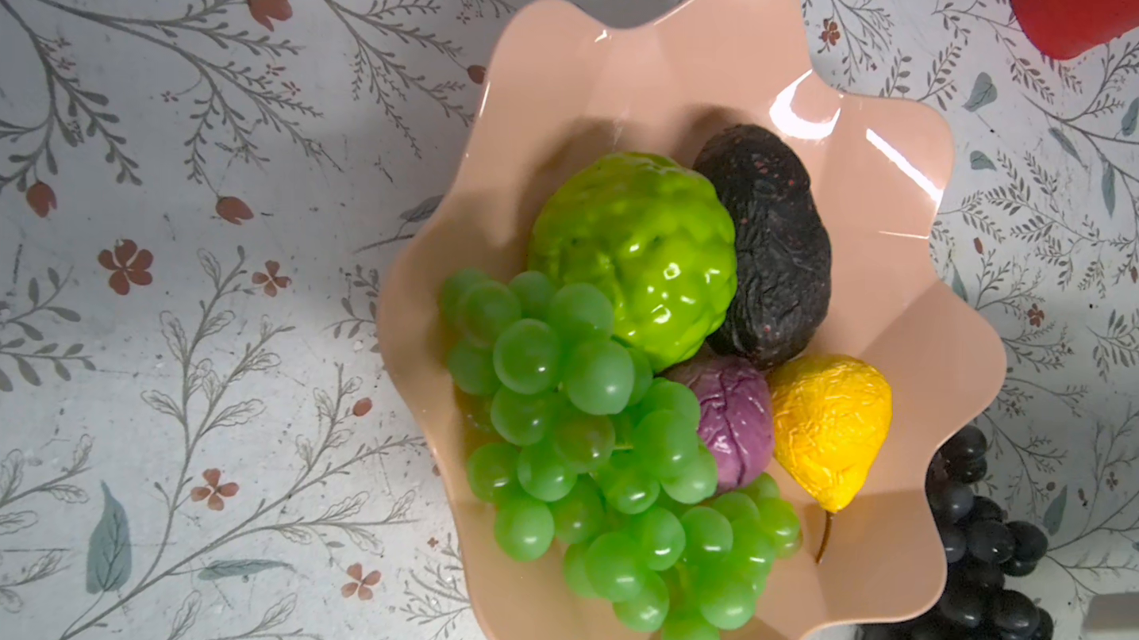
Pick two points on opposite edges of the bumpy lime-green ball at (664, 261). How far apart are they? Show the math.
True size ≈ 6.8 cm
Edges: (565, 183), (725, 310)
Size in the image = sqrt((725 - 565)^2 + (310 - 183)^2) = 204 px
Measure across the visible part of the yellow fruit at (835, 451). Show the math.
True size ≈ 6.3 cm
Edges: (827, 355), (841, 510)
Size in the image = sqrt((841 - 827)^2 + (510 - 355)^2) = 156 px
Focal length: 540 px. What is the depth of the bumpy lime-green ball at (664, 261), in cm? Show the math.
Depth = focal length * true size / size in the image = 540 * 6.8 / 204 = 18.0 cm
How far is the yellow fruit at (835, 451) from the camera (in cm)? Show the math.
Depth = focal length * true size / size in the image = 540 * 6.3 / 156 = 21.8 cm
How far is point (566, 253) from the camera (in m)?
0.18
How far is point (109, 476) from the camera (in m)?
0.19
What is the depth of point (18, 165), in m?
0.18
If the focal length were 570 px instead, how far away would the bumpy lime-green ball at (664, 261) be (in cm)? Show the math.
Depth = focal length * true size / size in the image = 570 * 6.8 / 204 = 19.0 cm
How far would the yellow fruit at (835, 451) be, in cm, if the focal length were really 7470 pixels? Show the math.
Depth = focal length * true size / size in the image = 7470 * 6.3 / 156 = 301.7 cm
